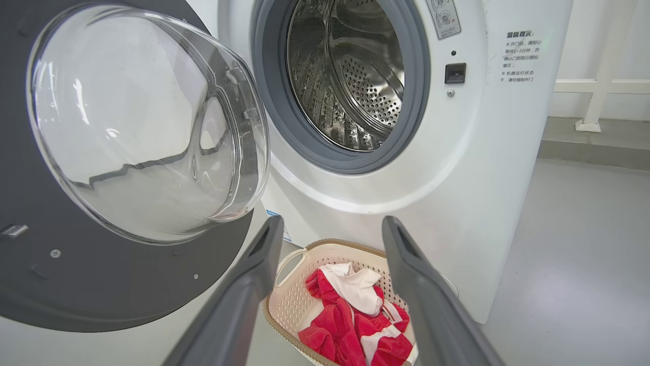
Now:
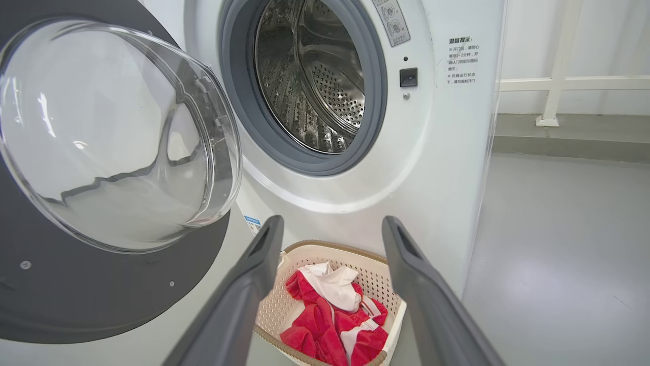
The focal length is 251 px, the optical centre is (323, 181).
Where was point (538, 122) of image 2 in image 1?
[578, 126]
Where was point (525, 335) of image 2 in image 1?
[557, 354]
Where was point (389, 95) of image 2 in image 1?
[431, 91]
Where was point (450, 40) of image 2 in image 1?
[508, 34]
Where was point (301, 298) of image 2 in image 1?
[320, 297]
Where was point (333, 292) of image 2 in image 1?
[354, 294]
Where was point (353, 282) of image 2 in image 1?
[375, 285]
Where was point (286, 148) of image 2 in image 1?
[314, 144]
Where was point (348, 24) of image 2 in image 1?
[392, 14]
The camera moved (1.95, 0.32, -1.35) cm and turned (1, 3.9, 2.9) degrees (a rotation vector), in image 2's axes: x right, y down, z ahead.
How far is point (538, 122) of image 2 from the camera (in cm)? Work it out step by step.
Same point in image 1: (578, 126)
Lens distortion: too large to triangulate
Estimated depth ≈ 92.7 cm
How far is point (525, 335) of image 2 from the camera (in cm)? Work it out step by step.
Same point in image 1: (557, 354)
Lens distortion: too large to triangulate
Estimated depth ≈ 44.0 cm
